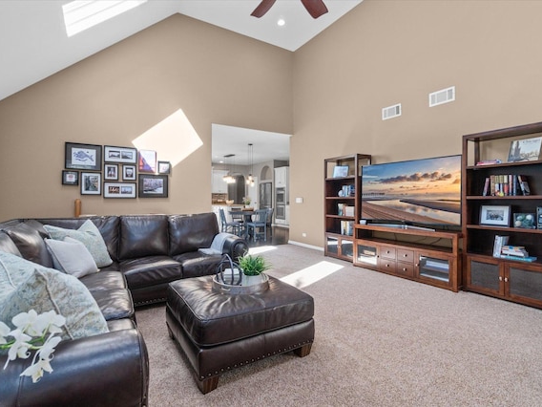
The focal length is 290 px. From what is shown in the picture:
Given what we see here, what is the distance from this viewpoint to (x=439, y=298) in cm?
338

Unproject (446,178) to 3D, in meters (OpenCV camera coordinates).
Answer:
(2.26, -0.33, 3.86)

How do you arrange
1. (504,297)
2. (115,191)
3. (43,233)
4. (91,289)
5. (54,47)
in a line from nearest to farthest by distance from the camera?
(91,289), (43,233), (504,297), (54,47), (115,191)

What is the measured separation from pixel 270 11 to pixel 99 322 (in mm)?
5962

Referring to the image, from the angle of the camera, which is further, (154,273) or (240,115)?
(240,115)

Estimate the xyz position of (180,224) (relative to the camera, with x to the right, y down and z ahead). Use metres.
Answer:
(-1.20, 0.27, 3.89)

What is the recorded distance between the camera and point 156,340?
2346 mm

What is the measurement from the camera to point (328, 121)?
238 inches

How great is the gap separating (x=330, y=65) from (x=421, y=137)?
2.60m

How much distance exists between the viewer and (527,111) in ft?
11.2

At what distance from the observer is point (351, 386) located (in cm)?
181

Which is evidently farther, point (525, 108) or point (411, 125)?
point (411, 125)

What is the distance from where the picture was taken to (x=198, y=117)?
586 centimetres

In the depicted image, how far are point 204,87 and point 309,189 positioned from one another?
3.07 meters

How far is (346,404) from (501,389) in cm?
97

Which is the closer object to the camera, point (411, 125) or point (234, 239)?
point (234, 239)

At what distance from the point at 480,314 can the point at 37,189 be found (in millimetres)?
6100

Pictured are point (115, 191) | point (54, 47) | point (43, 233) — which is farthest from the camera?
point (115, 191)

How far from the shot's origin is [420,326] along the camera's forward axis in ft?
8.71

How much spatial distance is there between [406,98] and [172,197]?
4.39 metres

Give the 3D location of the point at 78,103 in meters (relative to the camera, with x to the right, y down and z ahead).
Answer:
(-3.19, -1.65, 4.81)

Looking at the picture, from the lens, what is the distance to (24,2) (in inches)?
110

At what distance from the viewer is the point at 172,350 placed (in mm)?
2206
